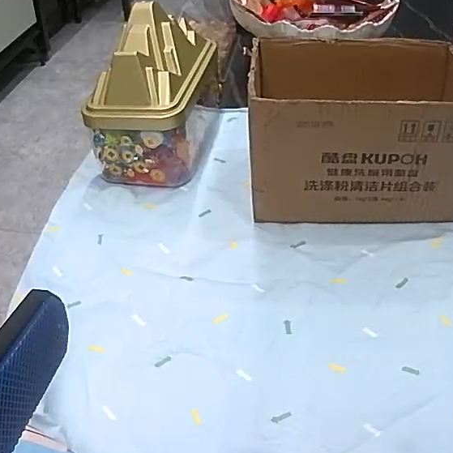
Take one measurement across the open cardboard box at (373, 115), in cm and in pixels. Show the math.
Actual span: about 21.2 cm
Edge pixels: (373, 38), (373, 223)
Span in pixels = 223 - 38 = 185 px
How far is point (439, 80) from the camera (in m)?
0.580
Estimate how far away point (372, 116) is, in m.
0.446
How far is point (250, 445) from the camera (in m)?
0.331
